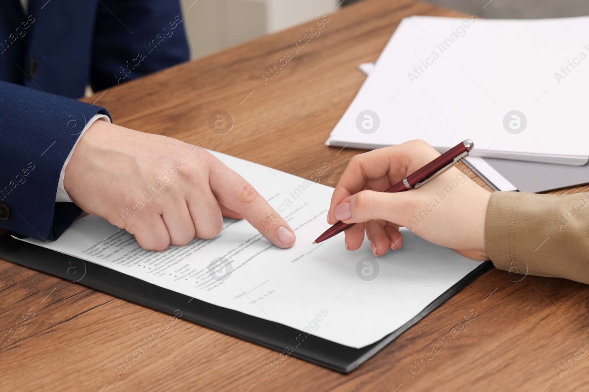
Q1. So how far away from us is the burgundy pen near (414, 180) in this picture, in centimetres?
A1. Approximately 56.3 cm.

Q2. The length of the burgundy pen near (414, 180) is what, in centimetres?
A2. Approximately 13.4 cm.

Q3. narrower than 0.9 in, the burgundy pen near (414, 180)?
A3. Yes.

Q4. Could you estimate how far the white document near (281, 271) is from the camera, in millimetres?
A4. Approximately 565 mm.

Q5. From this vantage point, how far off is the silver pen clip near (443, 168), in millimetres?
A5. Approximately 555 mm.

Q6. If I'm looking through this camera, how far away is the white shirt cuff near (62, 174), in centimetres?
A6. Approximately 61.0 cm.

